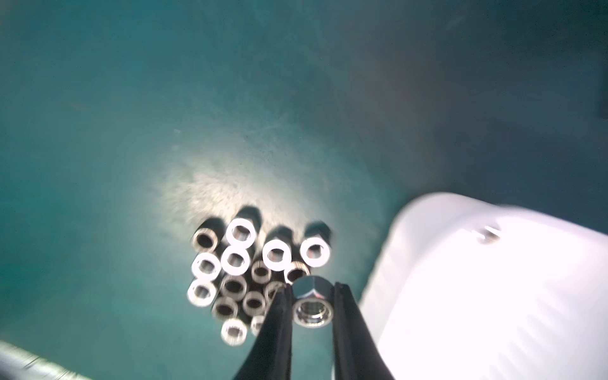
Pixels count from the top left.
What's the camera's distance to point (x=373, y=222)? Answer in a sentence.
Point (x=373, y=222) sits 18.6 centimetres from the camera.
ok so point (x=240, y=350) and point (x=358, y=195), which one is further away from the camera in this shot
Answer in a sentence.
Between point (x=358, y=195) and point (x=240, y=350), the one that lies farther from the camera is point (x=240, y=350).
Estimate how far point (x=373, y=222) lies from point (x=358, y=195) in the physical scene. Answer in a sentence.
Taking depth into account, point (x=358, y=195) and point (x=373, y=222) are 2.7 centimetres apart.
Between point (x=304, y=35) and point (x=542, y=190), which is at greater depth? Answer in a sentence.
Between point (x=304, y=35) and point (x=542, y=190), the more distant from the lens is point (x=542, y=190).
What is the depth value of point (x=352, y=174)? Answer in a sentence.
The estimated depth of point (x=352, y=174) from the camera is 17.7 centimetres.
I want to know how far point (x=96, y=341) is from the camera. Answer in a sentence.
The depth of point (x=96, y=341) is 21.0 centimetres.
